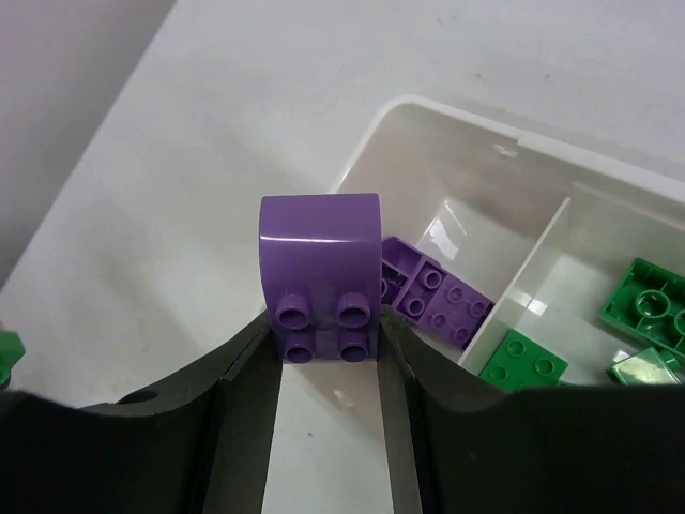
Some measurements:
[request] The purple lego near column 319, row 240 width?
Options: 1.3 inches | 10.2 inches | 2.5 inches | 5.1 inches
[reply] 1.3 inches
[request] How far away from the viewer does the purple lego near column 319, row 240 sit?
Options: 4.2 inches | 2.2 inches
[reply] 4.2 inches
